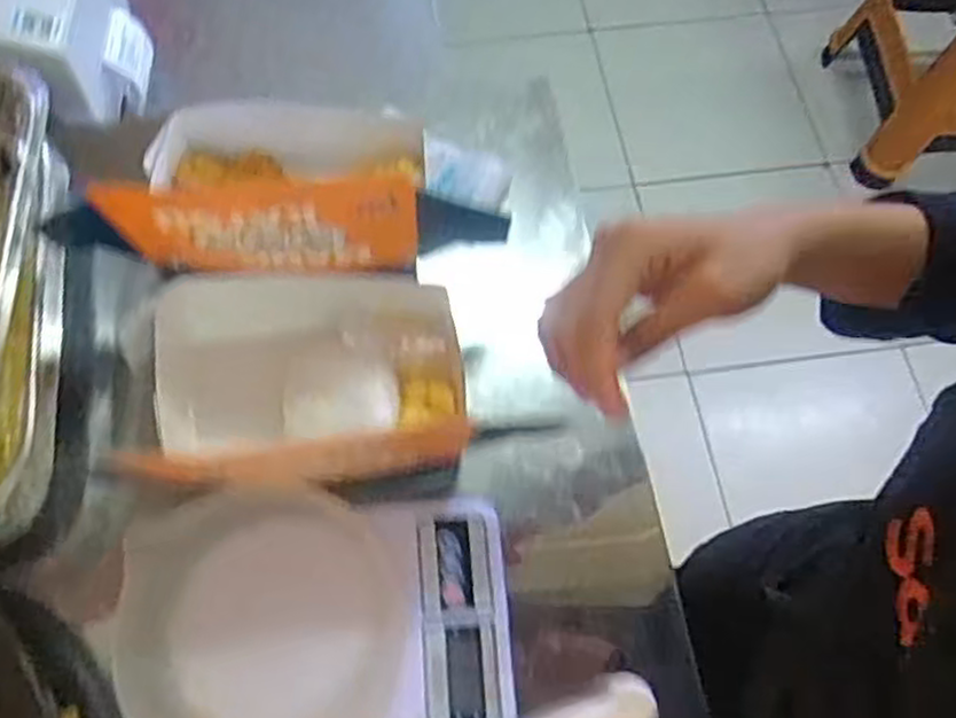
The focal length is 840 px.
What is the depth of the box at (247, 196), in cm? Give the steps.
Edges: (63, 210), (506, 237)
Real size ≈ 29.0 cm
Size in the image = √((506 - 63)² + (237 - 210)²) = 444 px
Distance from the camera = focal length × real size / size in the image = 840 × 29.0 / 444 = 54.9 cm
